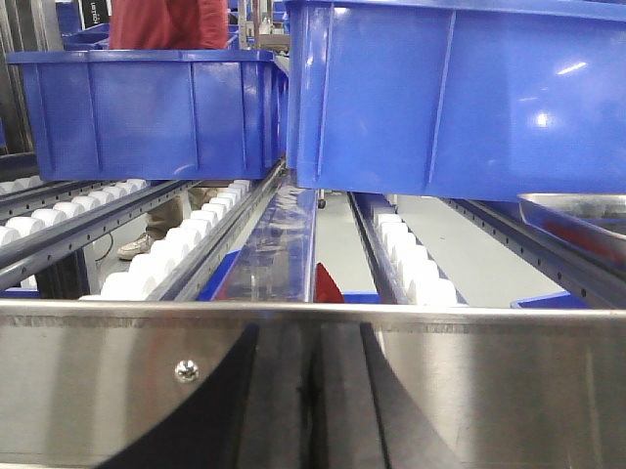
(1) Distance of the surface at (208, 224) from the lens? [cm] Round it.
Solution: 45
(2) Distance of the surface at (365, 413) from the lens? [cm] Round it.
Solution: 8
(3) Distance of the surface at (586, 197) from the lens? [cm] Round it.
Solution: 42
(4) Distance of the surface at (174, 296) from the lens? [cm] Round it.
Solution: 31
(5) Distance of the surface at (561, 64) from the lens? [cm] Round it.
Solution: 41
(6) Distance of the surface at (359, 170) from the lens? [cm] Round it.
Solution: 45
